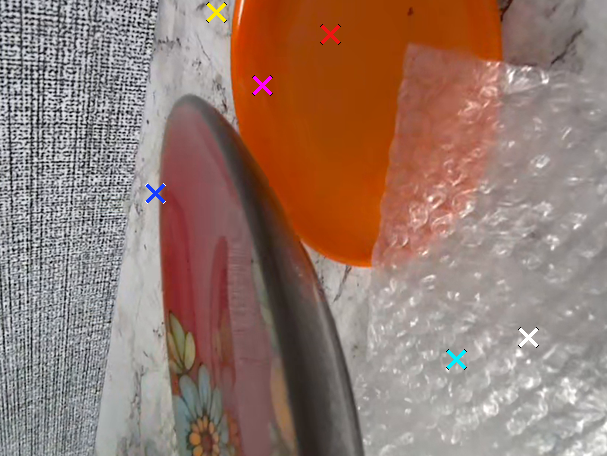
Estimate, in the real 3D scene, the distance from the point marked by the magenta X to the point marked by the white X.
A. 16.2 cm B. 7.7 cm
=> A
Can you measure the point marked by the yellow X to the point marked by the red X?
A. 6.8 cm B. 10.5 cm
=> B
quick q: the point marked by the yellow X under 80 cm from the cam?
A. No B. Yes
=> B
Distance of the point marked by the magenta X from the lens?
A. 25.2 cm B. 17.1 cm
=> A
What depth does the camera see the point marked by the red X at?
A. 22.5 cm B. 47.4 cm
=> A
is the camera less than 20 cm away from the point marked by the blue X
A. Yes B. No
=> B
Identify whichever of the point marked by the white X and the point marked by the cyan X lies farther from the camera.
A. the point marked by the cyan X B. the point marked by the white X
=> A
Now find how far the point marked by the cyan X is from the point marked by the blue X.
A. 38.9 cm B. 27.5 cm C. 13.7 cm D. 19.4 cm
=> B
